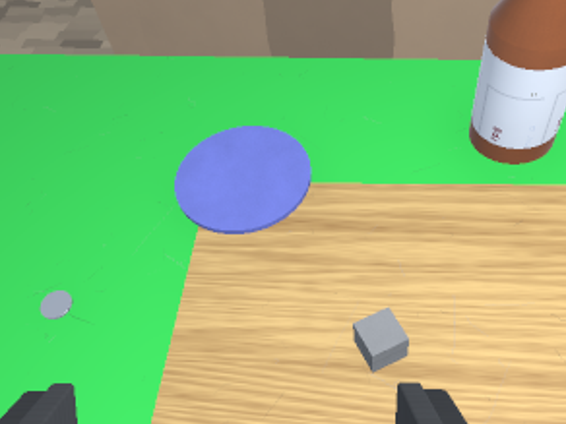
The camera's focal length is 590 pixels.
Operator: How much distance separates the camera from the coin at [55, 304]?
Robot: around 380 millimetres
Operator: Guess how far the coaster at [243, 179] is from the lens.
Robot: around 421 millimetres
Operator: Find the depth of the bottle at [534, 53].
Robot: around 338 millimetres
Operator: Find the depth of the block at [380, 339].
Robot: around 312 millimetres
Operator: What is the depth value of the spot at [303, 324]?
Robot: around 348 millimetres
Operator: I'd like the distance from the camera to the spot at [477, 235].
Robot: around 372 millimetres
